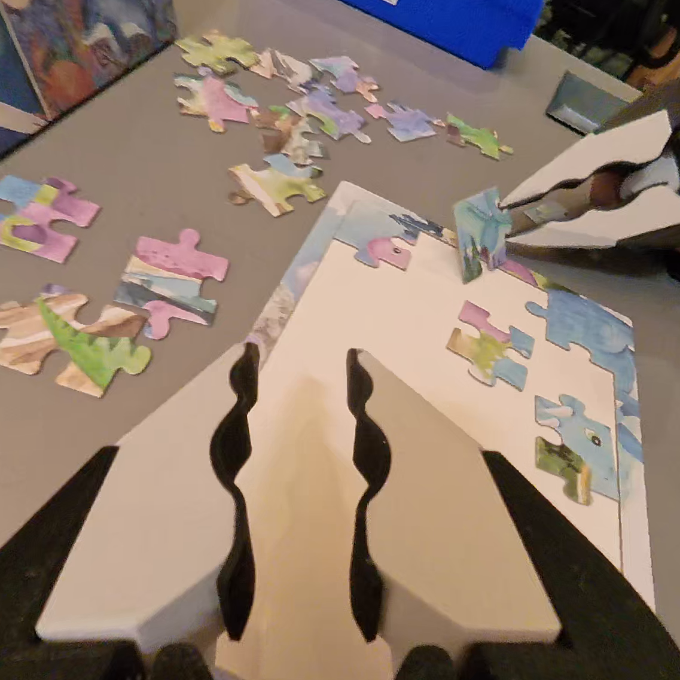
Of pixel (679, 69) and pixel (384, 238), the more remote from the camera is pixel (679, 69).
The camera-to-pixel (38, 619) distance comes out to 5.7 cm.
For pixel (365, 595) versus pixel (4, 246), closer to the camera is pixel (365, 595).
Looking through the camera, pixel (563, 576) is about 6.9 cm away.
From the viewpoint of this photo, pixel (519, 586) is 6.7 cm away.
